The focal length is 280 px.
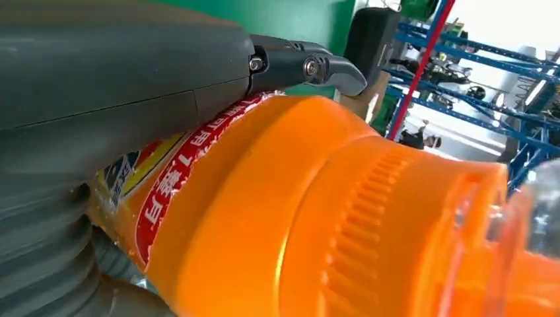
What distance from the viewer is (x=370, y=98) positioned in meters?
0.89

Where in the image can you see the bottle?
(297, 218)

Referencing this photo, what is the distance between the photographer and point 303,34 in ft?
1.94

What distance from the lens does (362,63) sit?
0.82 m
